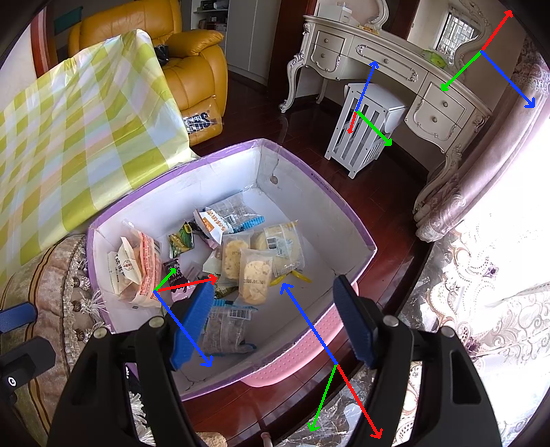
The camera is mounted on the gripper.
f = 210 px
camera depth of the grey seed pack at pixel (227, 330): 23.3 cm
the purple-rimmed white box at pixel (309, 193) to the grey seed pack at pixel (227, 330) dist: 22.3 cm
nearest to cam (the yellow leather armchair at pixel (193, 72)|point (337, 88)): the yellow leather armchair at pixel (193, 72)
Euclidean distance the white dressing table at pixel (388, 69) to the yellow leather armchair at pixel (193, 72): 98.5 cm
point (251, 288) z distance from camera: 26.2 cm
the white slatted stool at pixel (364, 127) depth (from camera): 89.1 cm
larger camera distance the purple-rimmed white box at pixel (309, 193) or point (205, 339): the purple-rimmed white box at pixel (309, 193)
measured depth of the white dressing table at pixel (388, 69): 73.9 cm
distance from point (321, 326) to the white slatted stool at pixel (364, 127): 95.2 cm
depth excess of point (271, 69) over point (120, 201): 111.6 cm
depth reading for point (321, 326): 28.4 cm
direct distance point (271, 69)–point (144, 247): 167.5 cm
